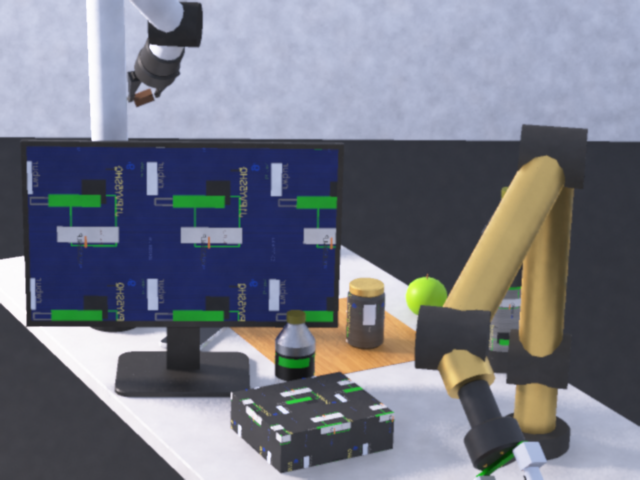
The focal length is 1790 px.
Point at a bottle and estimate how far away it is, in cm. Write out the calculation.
Position in the image: (294, 350)
Endpoints: (294, 379), (296, 310)
Apparent size = √((296 - 294)² + (379 - 310)²) = 69 px
Actual size ≈ 11.0 cm
Depth = focal length × actual size / apparent size = 1790 × 11.0 / 69 = 285.4 cm
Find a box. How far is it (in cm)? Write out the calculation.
Position in the image: (311, 421)
Endpoints: (240, 436), (387, 407)
Apparent size = √((387 - 240)² + (436 - 407)²) = 150 px
Actual size ≈ 23.0 cm
Depth = focal length × actual size / apparent size = 1790 × 23.0 / 150 = 274.5 cm
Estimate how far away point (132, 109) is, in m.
6.672
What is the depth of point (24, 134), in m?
6.677
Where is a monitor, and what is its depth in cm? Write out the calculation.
Position in the image: (181, 247)
Endpoints: (24, 267), (339, 270)
Apparent size = √((339 - 24)² + (270 - 267)²) = 315 px
Actual size ≈ 50.8 cm
Depth = focal length × actual size / apparent size = 1790 × 50.8 / 315 = 288.7 cm
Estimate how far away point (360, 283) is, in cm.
306.4
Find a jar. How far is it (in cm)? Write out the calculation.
Position in the image: (365, 313)
Endpoints: (364, 349), (367, 277)
Apparent size = √((367 - 364)² + (349 - 277)²) = 72 px
Actual size ≈ 12.4 cm
Depth = focal length × actual size / apparent size = 1790 × 12.4 / 72 = 308.3 cm
